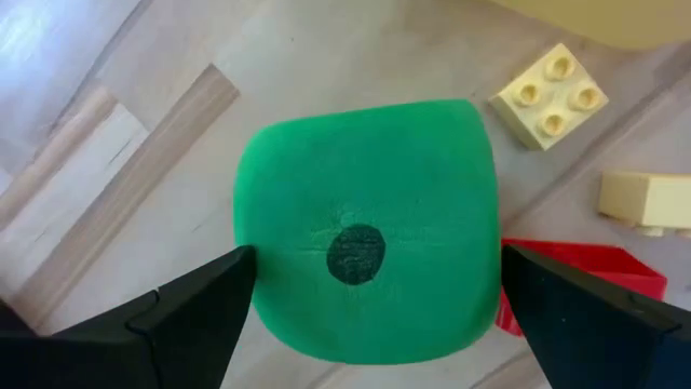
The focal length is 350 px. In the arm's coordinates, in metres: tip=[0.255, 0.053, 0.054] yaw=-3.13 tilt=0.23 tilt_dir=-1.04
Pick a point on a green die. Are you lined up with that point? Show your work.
Green die: at (367, 233)
Spot straight below the gripper: (380, 258)
Offset right in the picture ≈ -0.003 m
Offset up in the picture ≈ 0.010 m
Picture right, in the arm's axes = (cos(yaw), sin(yaw)) = (cos(-3.13), sin(-3.13)) = (-1.000, -0.012)
Picture up, in the arm's axes = (-sin(yaw), cos(yaw)) = (0.012, -1.000)
Move = offset right × picture right + offset up × picture up = -0.003 × (-1.000, -0.012) + 0.010 × (0.012, -1.000) = (0.003, -0.010) m
New position = tip + move = (0.255, 0.053) + (0.003, -0.010) = (0.258, 0.043) m
Length of the move = √(0.003² + (-0.010)²) = 0.010 m
Lined up (within 0.02 m)? 0.010 < 0.02, so yes
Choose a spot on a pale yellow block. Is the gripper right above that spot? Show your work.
Pale yellow block: at (549, 96)
Spot straight below the gripper: (380, 258)
Offset right in the picture ≈ 0.069 m
Offset up in the picture ≈ 0.055 m
Picture right, in the arm's axes = (cos(yaw), sin(yaw)) = (cos(-3.13), sin(-3.13)) = (-1.000, -0.012)
Picture up, in the arm's axes = (-sin(yaw), cos(yaw)) = (0.012, -1.000)
Move = offset right × picture right + offset up × picture up = 0.069 × (-1.000, -0.012) + 0.055 × (0.012, -1.000) = (-0.068, -0.056) m
New position = tip + move = (0.255, 0.053) + (-0.068, -0.056) = (0.187, -0.003) m
Length of the move = √((-0.068)² + (-0.056)²) = 0.088 m
Lined up (within 0.02 m)? 0.088 ≥ 0.02, so no
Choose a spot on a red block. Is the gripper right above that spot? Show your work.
Red block: at (588, 258)
Spot straight below the gripper: (380, 258)
Offset right in the picture ≈ 0.091 m
Offset up in the picture ≈ -0.015 m
Picture right, in the arm's axes = (cos(yaw), sin(yaw)) = (cos(-3.13), sin(-3.13)) = (-1.000, -0.012)
Picture up, in the arm's axes = (-sin(yaw), cos(yaw)) = (0.012, -1.000)
Move = offset right × picture right + offset up × picture up = 0.091 × (-1.000, -0.012) + (-0.015) × (0.012, -1.000) = (-0.091, 0.014) m
New position = tip + move = (0.255, 0.053) + (-0.091, 0.014) = (0.164, 0.067) m
Length of the move = √((-0.091)² + 0.014²) = 0.092 m
Lined up (within 0.02 m)? 0.092 ≥ 0.02, so no
